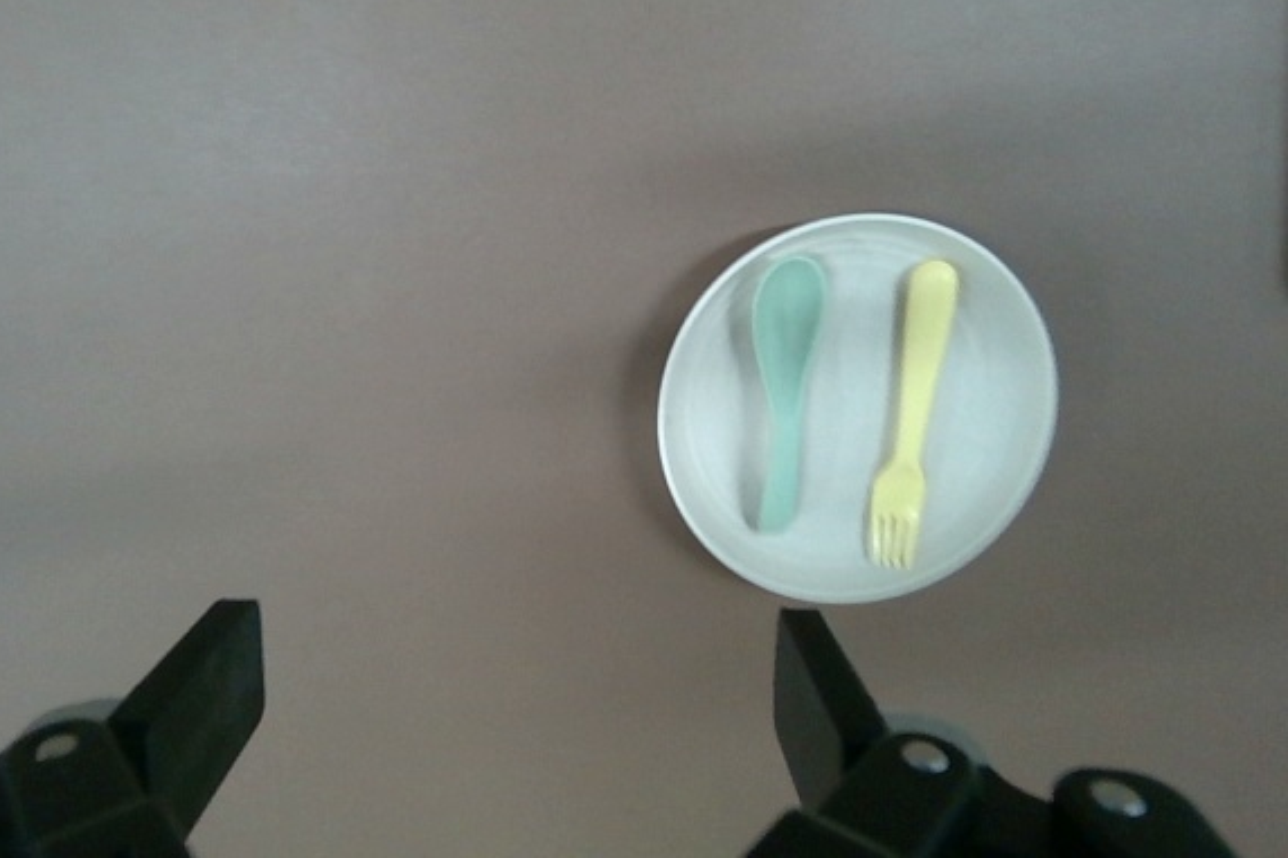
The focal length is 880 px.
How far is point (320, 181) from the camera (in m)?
0.42
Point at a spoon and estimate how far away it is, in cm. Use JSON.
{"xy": [795, 284], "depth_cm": 42.2}
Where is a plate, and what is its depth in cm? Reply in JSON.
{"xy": [996, 413], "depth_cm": 45.0}
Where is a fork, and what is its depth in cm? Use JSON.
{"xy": [899, 487], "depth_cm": 45.4}
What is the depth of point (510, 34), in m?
0.41
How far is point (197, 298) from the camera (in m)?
0.43
